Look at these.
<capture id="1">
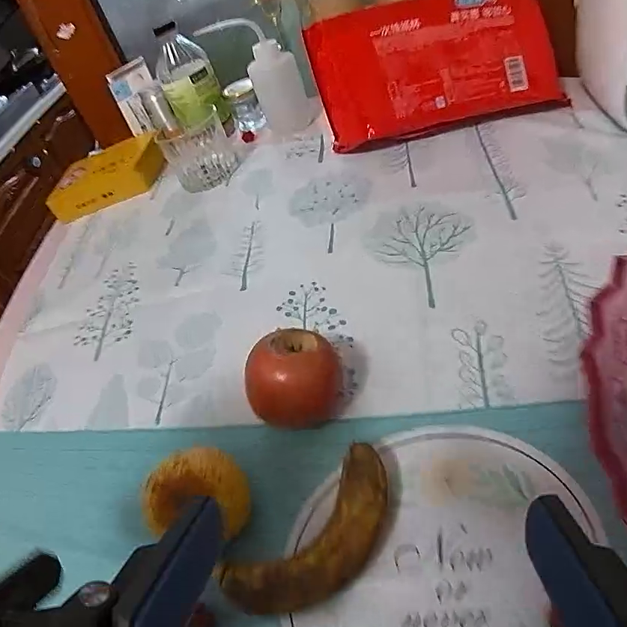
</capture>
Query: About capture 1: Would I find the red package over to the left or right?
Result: right
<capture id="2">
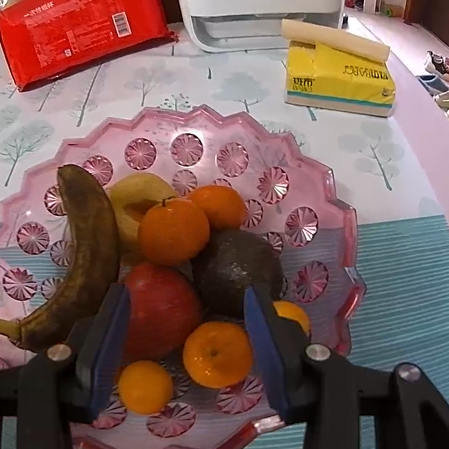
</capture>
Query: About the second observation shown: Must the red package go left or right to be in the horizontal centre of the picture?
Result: right
